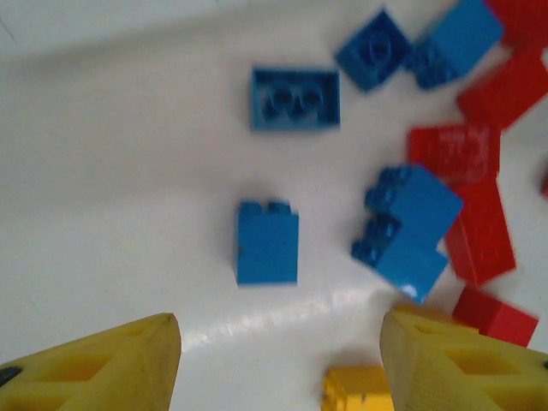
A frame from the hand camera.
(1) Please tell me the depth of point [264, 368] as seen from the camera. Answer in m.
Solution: 0.211
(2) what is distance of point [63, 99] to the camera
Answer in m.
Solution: 0.178
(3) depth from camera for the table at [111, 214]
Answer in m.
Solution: 0.187
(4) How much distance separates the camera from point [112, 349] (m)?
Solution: 0.071
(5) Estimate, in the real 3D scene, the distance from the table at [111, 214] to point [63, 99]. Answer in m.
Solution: 0.066
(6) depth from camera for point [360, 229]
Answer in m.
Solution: 0.216
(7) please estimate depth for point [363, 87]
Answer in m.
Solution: 0.201
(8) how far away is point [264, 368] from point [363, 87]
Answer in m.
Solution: 0.183
